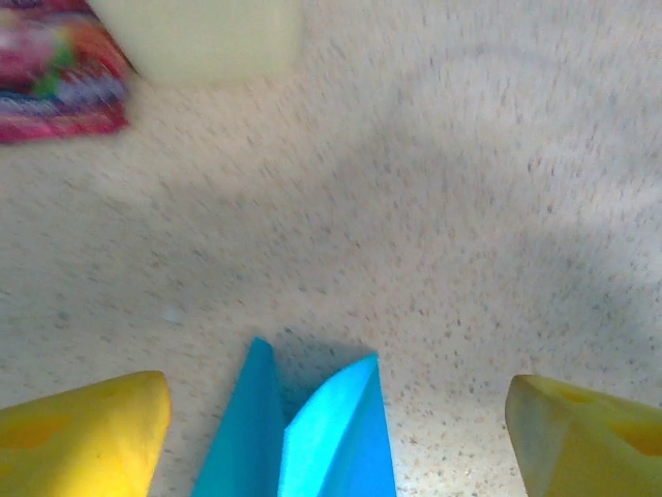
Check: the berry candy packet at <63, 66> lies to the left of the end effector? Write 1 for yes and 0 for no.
1

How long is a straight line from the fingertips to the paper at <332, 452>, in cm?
14.7 centimeters.

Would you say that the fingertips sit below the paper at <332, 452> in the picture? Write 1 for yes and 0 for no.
0.

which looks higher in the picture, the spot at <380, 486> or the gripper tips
The gripper tips.

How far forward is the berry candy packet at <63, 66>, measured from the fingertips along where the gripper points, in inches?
8.3 inches.

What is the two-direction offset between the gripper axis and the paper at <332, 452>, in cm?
Left 0.2 centimeters, down 12.6 centimeters.

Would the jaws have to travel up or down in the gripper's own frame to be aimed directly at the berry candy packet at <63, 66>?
Up.

